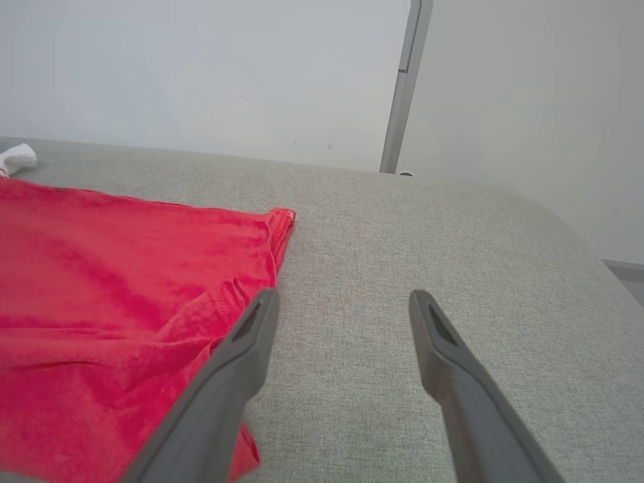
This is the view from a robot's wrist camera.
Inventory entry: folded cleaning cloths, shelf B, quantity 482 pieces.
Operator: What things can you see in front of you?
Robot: I can see a red cloth, part of a white object, a grey surface, a pale wall or panel, a grey upright strip and my two gripper fingers.
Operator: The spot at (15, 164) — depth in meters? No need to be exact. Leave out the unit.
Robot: 0.35
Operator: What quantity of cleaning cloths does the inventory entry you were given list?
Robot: The entry lists 482 pieces.
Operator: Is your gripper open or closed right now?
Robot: Open
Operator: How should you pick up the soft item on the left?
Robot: Pinch a raised fold, lift gently
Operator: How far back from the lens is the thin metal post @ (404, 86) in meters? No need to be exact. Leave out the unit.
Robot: 0.58
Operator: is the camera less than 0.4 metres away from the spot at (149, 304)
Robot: Yes
